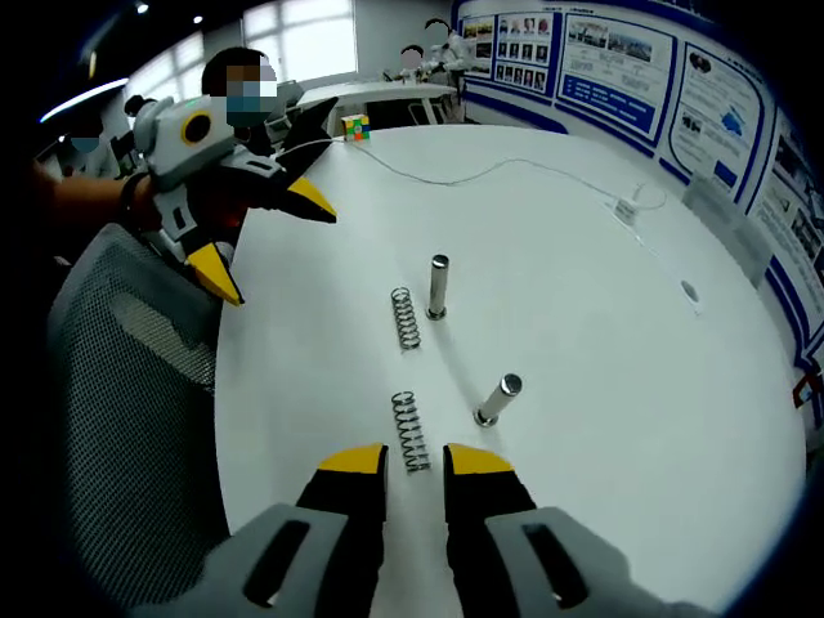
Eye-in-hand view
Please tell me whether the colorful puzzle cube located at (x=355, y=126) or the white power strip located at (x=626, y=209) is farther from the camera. The colorful puzzle cube
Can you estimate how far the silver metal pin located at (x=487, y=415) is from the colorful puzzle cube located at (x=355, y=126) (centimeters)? 63.5cm
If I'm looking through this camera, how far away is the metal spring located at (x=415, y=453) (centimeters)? 15.8cm
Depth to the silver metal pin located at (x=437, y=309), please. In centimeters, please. 21.2cm
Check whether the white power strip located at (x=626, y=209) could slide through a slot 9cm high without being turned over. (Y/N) Y
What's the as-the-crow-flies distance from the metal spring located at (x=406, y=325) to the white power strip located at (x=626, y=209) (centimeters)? 40.9cm
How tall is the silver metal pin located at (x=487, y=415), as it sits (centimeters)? 5.9cm
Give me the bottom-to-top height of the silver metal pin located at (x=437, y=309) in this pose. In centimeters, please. 5.9cm
